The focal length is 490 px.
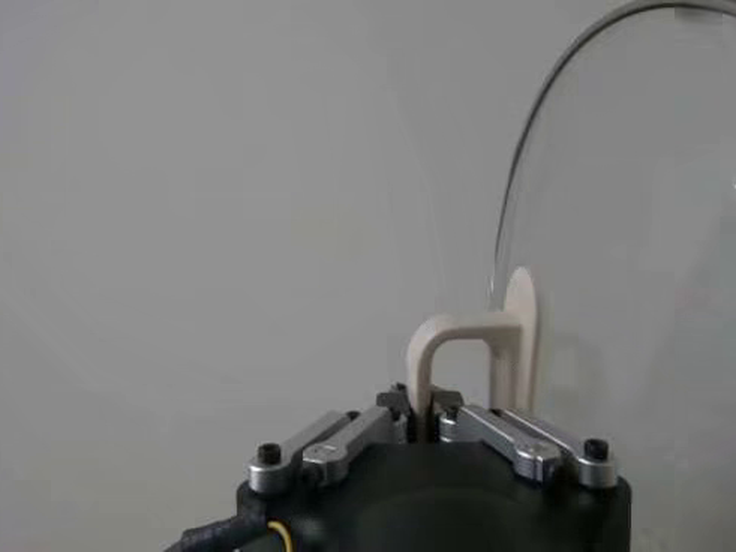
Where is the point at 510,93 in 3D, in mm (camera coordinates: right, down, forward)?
(157, -200, 536)

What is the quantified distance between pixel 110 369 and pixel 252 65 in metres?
0.482

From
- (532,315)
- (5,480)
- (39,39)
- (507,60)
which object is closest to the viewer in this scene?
(532,315)

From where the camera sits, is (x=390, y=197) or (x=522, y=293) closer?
(x=522, y=293)

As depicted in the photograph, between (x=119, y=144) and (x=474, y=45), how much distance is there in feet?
1.521

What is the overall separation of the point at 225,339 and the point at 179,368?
0.090m

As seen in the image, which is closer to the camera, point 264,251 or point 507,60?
point 507,60

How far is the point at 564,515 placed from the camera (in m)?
0.136

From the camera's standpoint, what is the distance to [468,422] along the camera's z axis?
18.7 centimetres

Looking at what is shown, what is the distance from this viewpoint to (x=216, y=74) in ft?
1.987

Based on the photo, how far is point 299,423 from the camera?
69.7cm

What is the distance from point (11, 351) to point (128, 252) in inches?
11.23

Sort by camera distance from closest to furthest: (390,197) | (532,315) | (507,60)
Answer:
(532,315) → (507,60) → (390,197)

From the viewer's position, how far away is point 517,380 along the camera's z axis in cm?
21.1

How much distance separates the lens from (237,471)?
73.8 cm

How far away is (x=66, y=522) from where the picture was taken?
0.846 metres

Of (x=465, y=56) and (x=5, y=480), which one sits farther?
(x=5, y=480)

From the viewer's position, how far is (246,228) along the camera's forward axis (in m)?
0.644

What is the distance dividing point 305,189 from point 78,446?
566mm

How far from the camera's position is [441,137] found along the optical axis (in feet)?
1.846

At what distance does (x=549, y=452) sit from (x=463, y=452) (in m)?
0.030

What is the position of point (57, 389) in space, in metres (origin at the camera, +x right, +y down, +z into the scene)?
(-0.480, 0.175, 0.778)

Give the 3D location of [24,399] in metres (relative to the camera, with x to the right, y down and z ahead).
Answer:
(-0.545, 0.196, 0.800)
